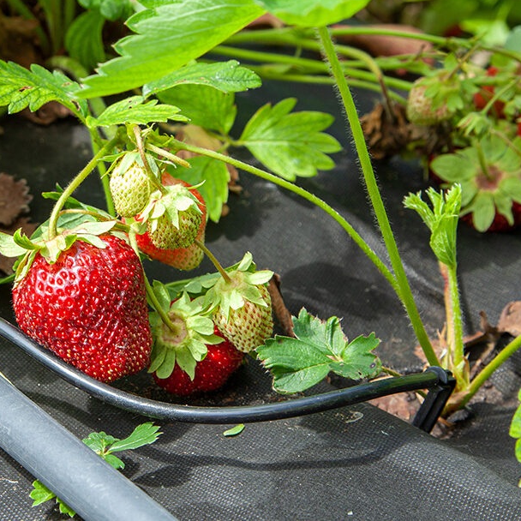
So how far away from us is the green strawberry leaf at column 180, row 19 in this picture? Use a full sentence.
In camera coordinates, the green strawberry leaf at column 180, row 19 has a depth of 32.5cm.

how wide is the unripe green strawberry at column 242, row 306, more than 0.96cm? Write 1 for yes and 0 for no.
1

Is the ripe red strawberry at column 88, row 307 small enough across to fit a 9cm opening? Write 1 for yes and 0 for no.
1

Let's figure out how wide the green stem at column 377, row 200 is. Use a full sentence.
From the image, the width of the green stem at column 377, row 200 is estimated at 0.4cm.

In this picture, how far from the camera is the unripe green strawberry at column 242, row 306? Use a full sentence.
In this image, the depth of the unripe green strawberry at column 242, row 306 is roughly 39.3cm.

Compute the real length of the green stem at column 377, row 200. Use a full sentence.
Measured along its longest side, the green stem at column 377, row 200 is about 12.5cm.

